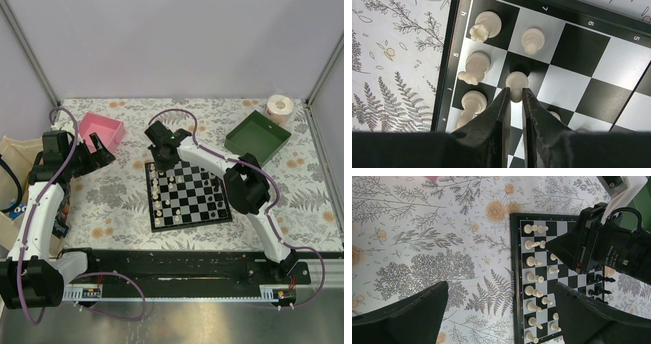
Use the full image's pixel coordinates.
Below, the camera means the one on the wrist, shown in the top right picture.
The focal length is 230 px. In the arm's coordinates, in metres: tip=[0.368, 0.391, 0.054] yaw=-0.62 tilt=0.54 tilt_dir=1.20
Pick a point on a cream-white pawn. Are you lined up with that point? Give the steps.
Cream-white pawn: at (516, 81)
Where the gripper would land: (515, 92)
Gap right in the image ~ 0.001 m
Gap up in the image ~ 0.004 m
Image right, in the arm's axes = (cos(yaw), sin(yaw)) = (cos(-0.62), sin(-0.62)) = (0.814, -0.581)
Image up, in the arm's axes = (-sin(yaw), cos(yaw)) = (0.581, 0.814)
Move = gap right * image right + gap up * image up = 0.001 * (0.814, -0.581) + 0.004 * (0.581, 0.814) = (0.003, 0.003) m
Goal = tip + move = (0.368, 0.391) + (0.003, 0.003) = (0.371, 0.394) m
Length of the move = sqrt(0.003**2 + 0.003**2) = 0.004 m
Lined up (within 0.02 m)? 0.004 < 0.02, so yes
